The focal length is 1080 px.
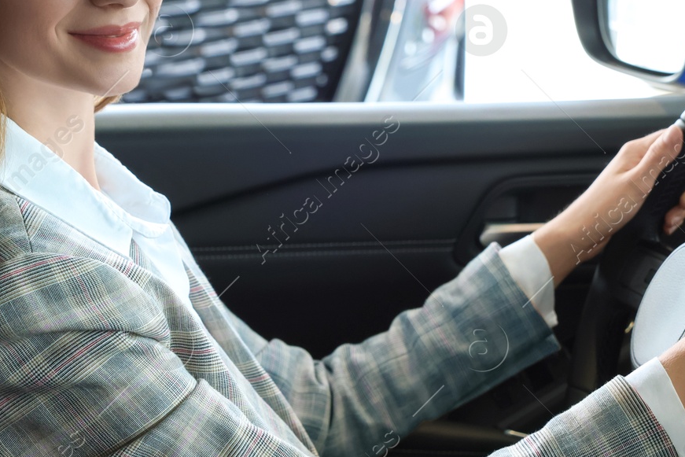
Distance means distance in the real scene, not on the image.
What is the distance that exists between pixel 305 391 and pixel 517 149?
0.56m

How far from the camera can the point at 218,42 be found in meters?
3.06

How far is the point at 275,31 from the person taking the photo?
3126 mm

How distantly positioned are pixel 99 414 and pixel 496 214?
0.98 meters

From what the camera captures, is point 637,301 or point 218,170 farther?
point 218,170

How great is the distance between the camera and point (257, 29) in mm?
3102

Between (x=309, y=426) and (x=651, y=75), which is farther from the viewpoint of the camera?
(x=651, y=75)

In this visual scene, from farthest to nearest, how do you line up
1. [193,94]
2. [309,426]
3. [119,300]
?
[193,94], [309,426], [119,300]

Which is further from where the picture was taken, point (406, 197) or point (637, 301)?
point (406, 197)

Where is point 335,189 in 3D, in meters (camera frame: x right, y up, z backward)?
(-0.01, 0.06, -1.71)

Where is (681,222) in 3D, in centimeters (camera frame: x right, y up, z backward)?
(42, 1, -134)

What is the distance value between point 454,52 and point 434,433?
1.84 metres

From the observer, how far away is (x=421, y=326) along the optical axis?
1.41 metres

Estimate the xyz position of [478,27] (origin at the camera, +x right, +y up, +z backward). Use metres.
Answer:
(0.38, 0.56, -2.96)

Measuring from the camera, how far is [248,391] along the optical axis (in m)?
1.11

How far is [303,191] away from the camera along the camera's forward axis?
1.72 meters

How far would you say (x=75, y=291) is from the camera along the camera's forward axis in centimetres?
88

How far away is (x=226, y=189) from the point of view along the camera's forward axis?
1.71 metres

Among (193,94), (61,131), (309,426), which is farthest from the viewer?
(193,94)

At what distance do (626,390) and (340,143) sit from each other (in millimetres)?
874

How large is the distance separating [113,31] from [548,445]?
0.55m

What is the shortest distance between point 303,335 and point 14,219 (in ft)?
2.76

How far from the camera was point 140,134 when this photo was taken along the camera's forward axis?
1702 millimetres
